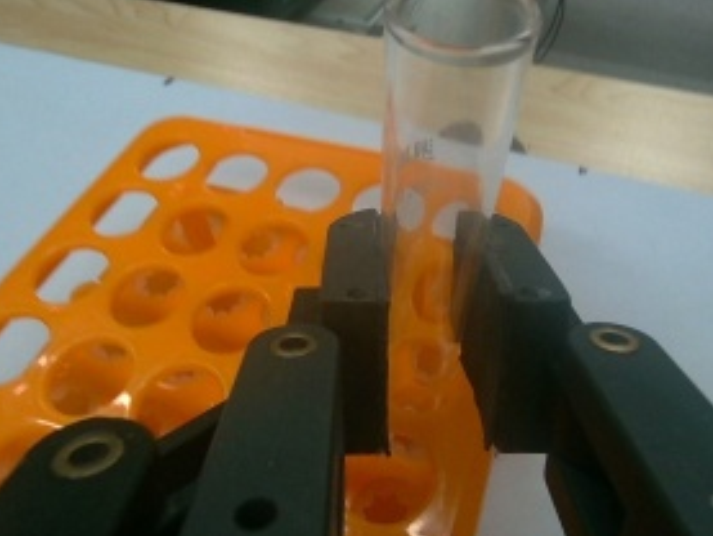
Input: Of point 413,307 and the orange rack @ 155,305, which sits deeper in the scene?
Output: The orange rack @ 155,305 is more distant.
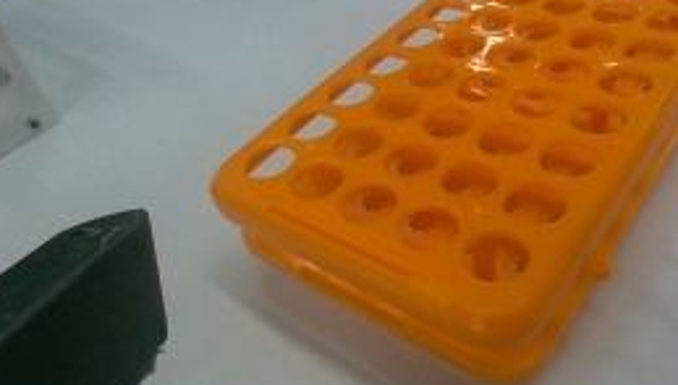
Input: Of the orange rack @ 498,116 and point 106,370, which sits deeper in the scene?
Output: The orange rack @ 498,116 is more distant.
